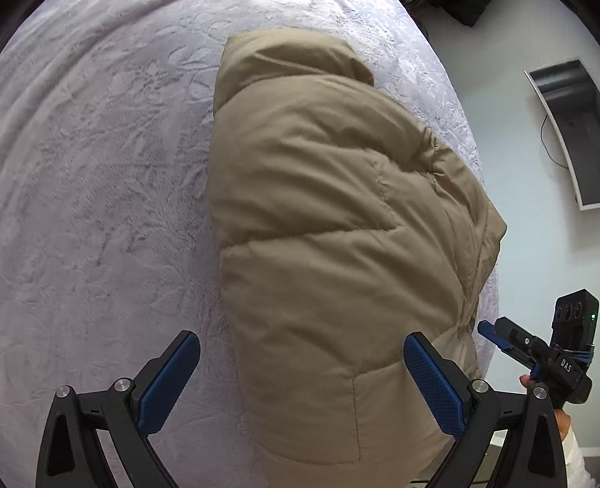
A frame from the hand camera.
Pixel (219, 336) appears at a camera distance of 19.5cm.
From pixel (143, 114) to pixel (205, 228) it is 14.3cm.
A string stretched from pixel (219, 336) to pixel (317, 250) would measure 12.9cm.
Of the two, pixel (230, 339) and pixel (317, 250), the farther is pixel (230, 339).
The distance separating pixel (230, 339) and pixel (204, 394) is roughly 5.9cm.
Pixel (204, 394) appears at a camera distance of 17.7cm.
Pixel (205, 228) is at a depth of 20.6cm.
